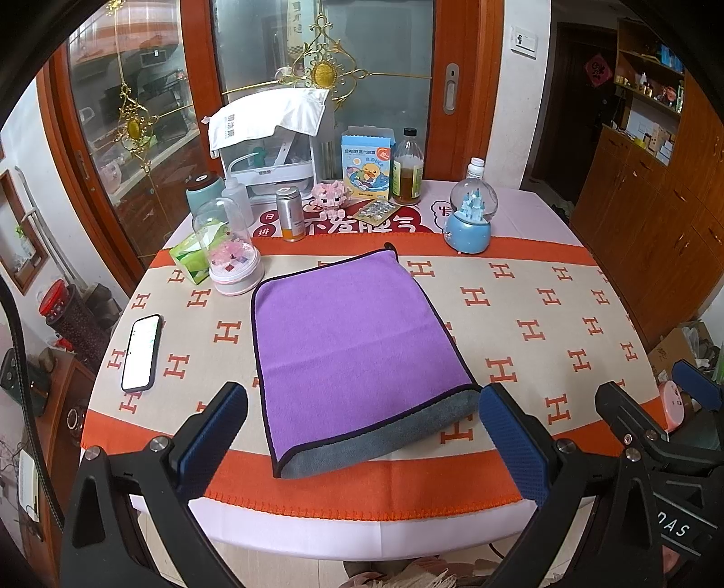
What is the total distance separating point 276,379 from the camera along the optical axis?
0.38 metres

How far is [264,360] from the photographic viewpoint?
395 mm

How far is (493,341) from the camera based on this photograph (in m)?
0.41

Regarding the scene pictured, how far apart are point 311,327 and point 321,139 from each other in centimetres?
49.8

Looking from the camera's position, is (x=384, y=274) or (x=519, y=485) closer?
(x=519, y=485)

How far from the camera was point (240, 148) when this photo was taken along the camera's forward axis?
1.955 ft

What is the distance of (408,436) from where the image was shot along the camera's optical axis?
0.31 meters

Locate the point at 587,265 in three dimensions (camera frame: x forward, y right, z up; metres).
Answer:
(0.541, 0.592, 0.106)

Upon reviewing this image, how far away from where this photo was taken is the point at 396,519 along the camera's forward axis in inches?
10.11

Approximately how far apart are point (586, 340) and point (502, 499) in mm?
342

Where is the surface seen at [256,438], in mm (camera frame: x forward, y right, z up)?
(323, -138, -176)

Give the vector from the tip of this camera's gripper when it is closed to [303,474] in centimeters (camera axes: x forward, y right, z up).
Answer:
(15.3, -6.7, -16.5)

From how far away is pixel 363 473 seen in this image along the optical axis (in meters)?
0.30

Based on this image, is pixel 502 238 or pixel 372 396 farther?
pixel 502 238

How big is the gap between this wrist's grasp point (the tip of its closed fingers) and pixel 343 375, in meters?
0.26

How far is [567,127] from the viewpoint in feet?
6.18

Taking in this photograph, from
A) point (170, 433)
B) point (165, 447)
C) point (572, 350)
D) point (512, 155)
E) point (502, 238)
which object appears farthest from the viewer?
point (512, 155)

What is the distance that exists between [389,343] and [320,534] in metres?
0.29

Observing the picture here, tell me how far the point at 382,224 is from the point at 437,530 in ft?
1.95

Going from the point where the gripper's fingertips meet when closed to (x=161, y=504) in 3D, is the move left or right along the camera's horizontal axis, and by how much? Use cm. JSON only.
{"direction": "left", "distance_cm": 4.8}

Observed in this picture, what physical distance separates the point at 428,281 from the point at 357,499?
0.38 metres

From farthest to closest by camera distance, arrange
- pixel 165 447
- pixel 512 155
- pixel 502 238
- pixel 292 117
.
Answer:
pixel 512 155 > pixel 502 238 > pixel 292 117 > pixel 165 447

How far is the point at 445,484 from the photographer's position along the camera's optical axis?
0.928 ft

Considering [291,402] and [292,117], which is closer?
[291,402]

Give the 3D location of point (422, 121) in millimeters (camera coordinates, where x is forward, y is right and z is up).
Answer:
(683, 185, 551)

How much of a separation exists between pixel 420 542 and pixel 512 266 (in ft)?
1.75

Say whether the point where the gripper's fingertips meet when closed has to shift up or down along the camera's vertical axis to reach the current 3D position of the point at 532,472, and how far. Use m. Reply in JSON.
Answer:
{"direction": "down", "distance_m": 0.017}
